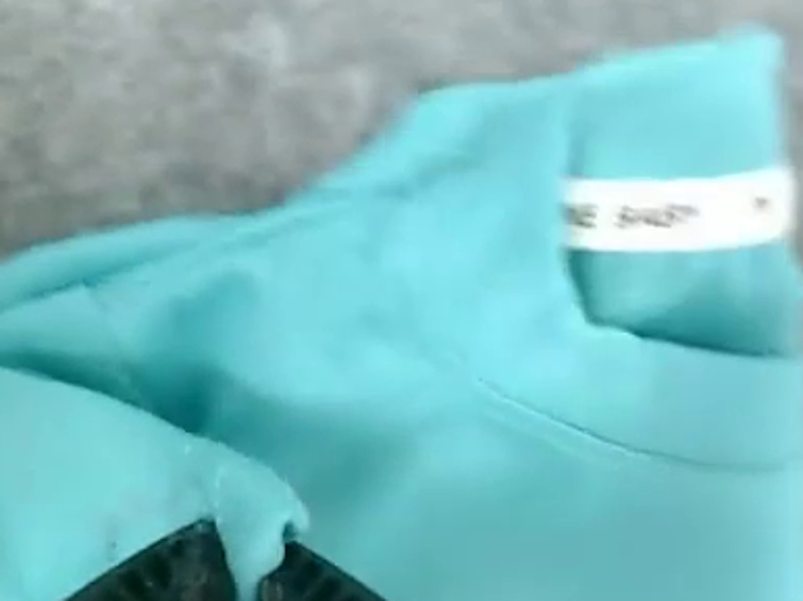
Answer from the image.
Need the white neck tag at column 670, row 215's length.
1.3 inches
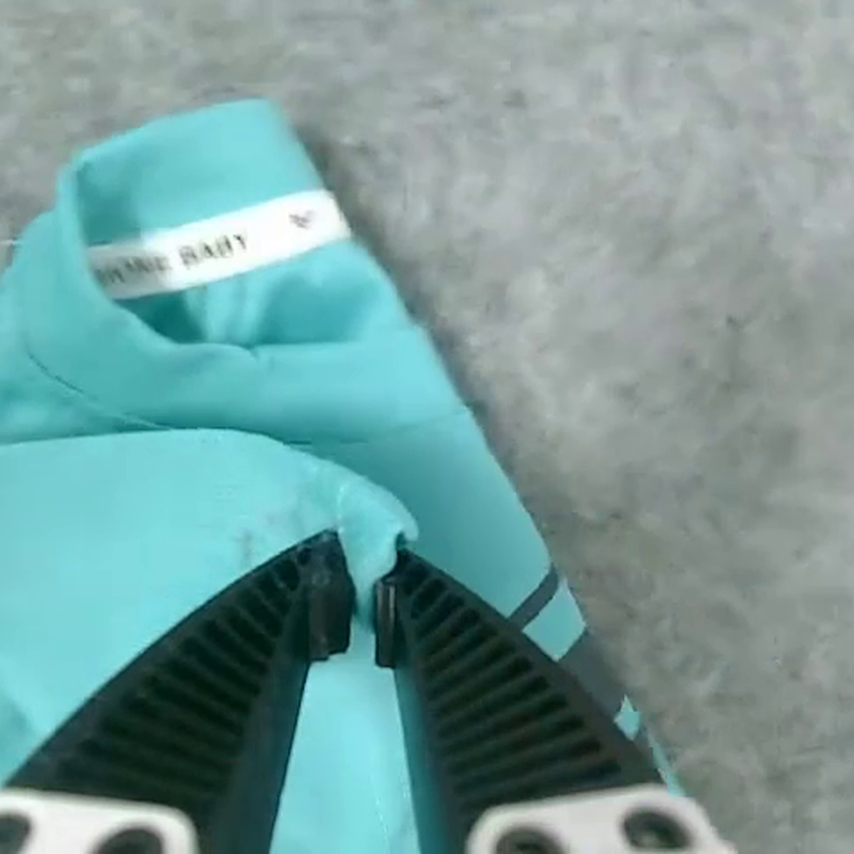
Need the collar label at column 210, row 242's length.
2.0 inches
